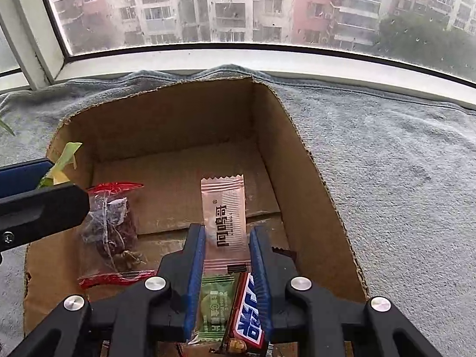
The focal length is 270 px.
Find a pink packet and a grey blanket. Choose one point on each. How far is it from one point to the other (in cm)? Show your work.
Pink packet: at (221, 193), depth ≈ 12.5 cm
Grey blanket: at (451, 199), depth ≈ 18.6 cm
Gap in the image plane ≈ 22.3 cm
Depth gap = 18.6 - 12.5 = 6.1 cm
Straight-line distance = sqrt(gap in the image plane^2 + depth gap^2) = sqrt(22.3^2 + 6.1^2) = 23.1 cm
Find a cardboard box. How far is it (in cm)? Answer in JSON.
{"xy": [163, 139], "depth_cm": 22.3}
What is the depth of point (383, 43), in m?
0.269
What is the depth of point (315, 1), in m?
0.248
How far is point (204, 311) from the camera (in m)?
0.150
